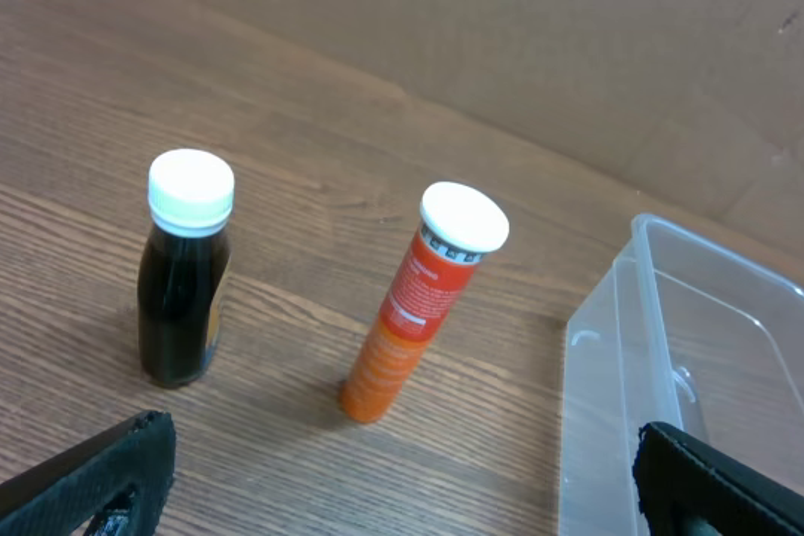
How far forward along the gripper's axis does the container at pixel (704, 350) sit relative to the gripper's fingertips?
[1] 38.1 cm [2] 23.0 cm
[2]
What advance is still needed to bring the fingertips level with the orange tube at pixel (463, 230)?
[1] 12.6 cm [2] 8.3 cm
[2]
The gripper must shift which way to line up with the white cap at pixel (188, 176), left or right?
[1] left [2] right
[1]
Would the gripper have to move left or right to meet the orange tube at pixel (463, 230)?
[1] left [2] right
[2]
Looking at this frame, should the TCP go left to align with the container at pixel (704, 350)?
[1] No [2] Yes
[1]
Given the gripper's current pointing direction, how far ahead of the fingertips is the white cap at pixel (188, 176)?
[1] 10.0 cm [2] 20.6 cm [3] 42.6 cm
[1]
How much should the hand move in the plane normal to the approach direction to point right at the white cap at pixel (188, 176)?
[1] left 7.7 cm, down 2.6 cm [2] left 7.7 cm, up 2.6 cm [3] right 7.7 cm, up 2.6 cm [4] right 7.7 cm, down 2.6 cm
[2]
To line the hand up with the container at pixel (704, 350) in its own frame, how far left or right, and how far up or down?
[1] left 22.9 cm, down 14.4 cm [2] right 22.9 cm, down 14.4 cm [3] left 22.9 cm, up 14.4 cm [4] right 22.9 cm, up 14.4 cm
[2]
